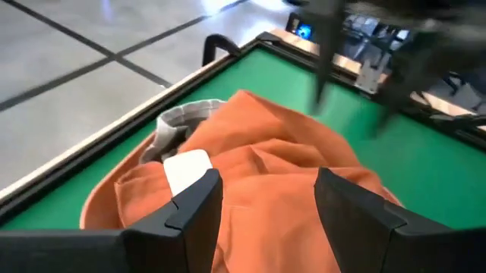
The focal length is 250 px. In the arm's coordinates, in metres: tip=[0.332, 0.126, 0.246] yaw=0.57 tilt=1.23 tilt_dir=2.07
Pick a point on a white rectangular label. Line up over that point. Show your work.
White rectangular label: at (187, 170)
Spot straight below the gripper: (234, 267)
Gap right in the image ≈ -0.046 m
Gap up in the image ≈ 0.071 m
Image right, in the arm's axes = (cos(yaw), sin(yaw)) = (cos(0.57), sin(0.57)) = (0.842, 0.540)
Image up, in the arm's axes = (-sin(yaw), cos(yaw)) = (-0.540, 0.842)
Move = gap right × image right + gap up × image up = -0.046 × (0.842, 0.540) + 0.071 × (-0.540, 0.842) = (-0.077, 0.035) m
Target = tip + move = (0.332, 0.126) + (-0.077, 0.035) = (0.255, 0.161) m
Length of the move = √((-0.077)² + 0.035²) = 0.085 m
Lined up before the move (within 0.02 m)? 0.085 ≥ 0.02, so no
